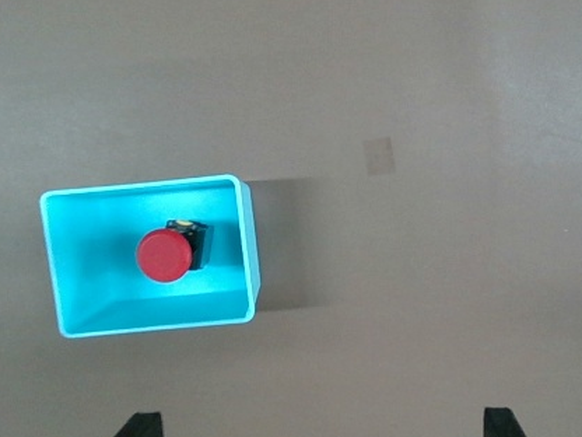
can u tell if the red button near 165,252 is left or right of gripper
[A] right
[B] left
B
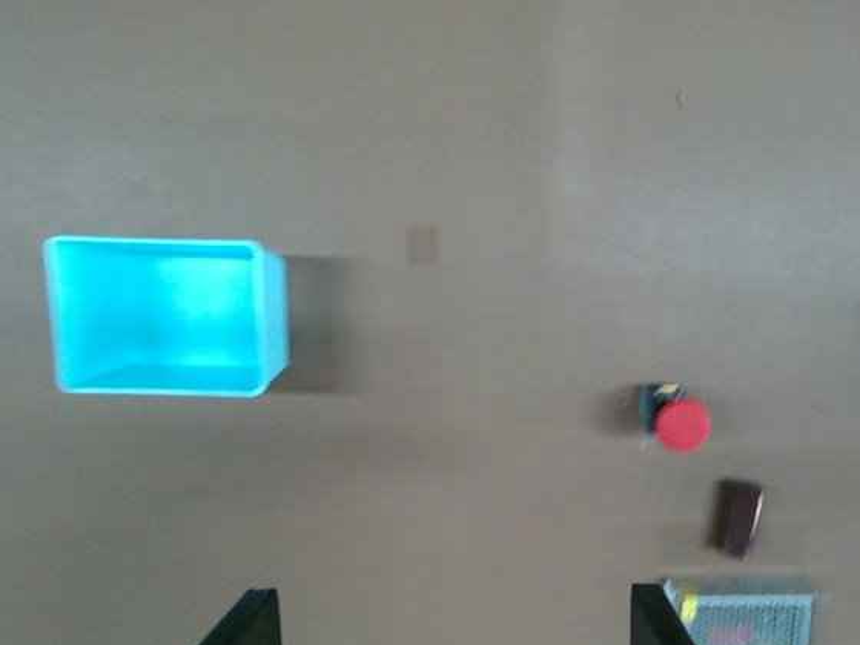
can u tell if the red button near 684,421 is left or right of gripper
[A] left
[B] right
B
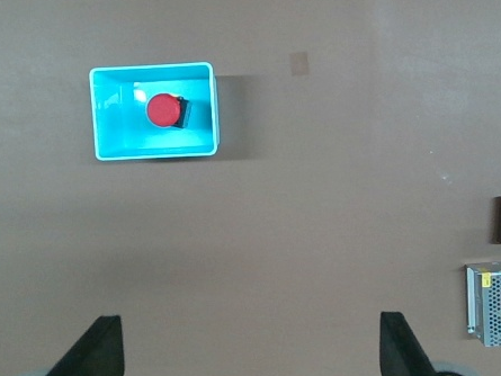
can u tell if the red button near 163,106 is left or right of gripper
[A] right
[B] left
B
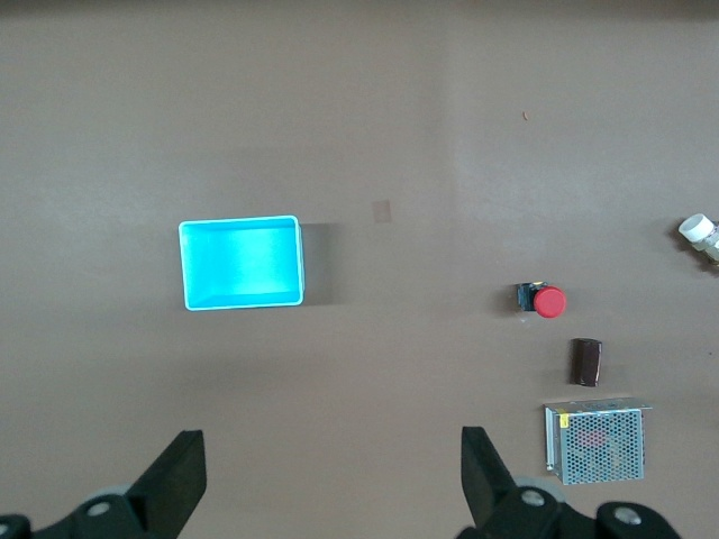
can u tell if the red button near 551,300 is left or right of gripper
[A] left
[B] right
B
